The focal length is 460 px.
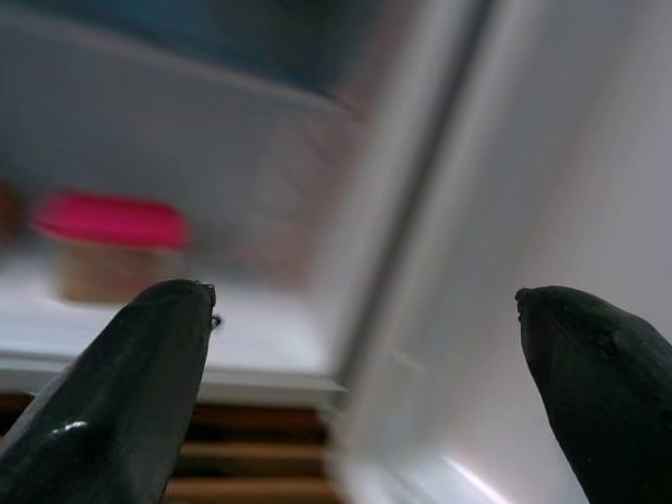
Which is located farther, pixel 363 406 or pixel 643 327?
pixel 363 406

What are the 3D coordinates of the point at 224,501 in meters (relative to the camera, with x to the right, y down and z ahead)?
(-0.071, 0.159, 0.287)

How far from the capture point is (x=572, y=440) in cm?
8.0

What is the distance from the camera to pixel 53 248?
1.026 feet

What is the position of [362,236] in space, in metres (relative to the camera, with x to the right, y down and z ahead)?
(0.018, -0.011, 0.323)

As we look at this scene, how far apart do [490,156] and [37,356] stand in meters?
0.301

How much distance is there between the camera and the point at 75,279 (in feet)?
1.068

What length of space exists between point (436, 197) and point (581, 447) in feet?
0.614

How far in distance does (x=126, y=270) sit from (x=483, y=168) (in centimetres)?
26.0

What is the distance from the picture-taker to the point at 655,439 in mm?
61

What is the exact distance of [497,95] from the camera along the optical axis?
0.729 feet

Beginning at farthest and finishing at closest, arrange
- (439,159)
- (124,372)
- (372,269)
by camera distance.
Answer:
1. (372,269)
2. (439,159)
3. (124,372)

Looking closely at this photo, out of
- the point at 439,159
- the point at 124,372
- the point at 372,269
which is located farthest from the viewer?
the point at 372,269

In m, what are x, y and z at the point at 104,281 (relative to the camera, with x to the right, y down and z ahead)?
(-0.172, 0.022, 0.334)

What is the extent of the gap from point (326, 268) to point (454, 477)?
19.0 cm

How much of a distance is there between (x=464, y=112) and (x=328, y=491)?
25.9 cm

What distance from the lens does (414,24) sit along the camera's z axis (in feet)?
0.965

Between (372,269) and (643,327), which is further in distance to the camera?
(372,269)

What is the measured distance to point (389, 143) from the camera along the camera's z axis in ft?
0.999

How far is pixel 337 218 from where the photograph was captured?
377mm

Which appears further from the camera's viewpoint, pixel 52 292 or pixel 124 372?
pixel 52 292

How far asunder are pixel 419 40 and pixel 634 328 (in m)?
0.259

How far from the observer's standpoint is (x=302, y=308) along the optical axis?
0.415 m
